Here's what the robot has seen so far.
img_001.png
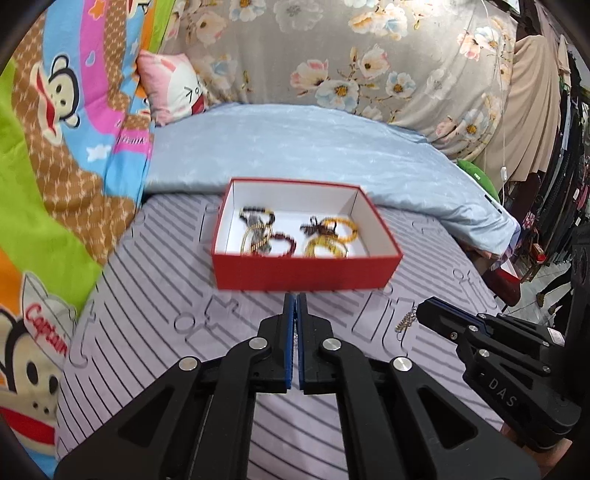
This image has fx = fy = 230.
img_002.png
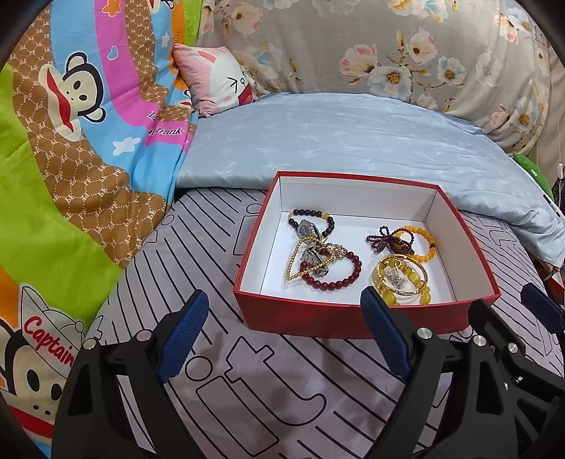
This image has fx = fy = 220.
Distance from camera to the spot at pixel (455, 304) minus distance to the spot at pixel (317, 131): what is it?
about -36.7 cm

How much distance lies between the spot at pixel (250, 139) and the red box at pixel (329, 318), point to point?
about 41.7 cm

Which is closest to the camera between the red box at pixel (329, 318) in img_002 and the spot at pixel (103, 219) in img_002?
the red box at pixel (329, 318) in img_002

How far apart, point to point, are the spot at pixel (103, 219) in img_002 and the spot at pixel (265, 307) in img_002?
about 32.1 cm

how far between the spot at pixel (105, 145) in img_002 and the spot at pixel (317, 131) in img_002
about 47.5 cm

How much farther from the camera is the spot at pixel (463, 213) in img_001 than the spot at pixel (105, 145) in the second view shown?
20.3 cm

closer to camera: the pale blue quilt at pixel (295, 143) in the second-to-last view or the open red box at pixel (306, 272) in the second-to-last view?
the open red box

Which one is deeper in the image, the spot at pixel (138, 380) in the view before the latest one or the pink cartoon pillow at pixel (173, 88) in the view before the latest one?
the pink cartoon pillow at pixel (173, 88) in the view before the latest one

